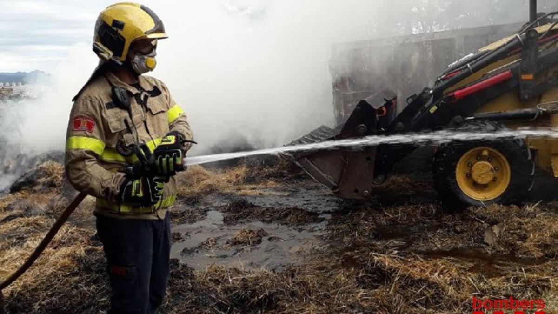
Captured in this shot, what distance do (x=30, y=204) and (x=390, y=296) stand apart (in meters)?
6.66

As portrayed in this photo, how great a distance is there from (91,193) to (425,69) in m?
8.23

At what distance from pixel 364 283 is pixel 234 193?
442cm

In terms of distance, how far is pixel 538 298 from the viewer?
3598 mm

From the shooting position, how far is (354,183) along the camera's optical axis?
6.09 metres

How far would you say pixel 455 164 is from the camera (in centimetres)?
582

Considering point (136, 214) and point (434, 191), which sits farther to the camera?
point (434, 191)

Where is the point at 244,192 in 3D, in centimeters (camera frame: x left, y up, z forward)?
(61, -62, 826)

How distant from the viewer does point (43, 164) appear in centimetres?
962

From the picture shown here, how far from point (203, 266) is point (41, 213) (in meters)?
4.08

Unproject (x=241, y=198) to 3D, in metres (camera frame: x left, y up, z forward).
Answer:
(0.63, -0.69, 7.85)

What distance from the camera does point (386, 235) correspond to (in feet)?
18.1

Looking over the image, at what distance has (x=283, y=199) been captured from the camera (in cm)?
765

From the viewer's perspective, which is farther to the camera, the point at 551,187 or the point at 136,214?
the point at 551,187

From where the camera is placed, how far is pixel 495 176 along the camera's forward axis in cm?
584

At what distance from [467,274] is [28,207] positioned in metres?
7.01

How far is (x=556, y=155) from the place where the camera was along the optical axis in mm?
5750

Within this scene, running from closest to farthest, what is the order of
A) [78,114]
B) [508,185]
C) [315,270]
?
[78,114] → [315,270] → [508,185]

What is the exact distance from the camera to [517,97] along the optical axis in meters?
6.11

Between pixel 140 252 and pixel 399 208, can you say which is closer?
pixel 140 252

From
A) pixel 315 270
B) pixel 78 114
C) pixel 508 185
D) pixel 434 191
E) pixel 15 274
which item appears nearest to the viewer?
pixel 78 114

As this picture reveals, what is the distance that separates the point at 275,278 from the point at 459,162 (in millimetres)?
2966

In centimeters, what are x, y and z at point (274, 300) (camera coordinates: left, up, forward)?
(4, -117, 385)
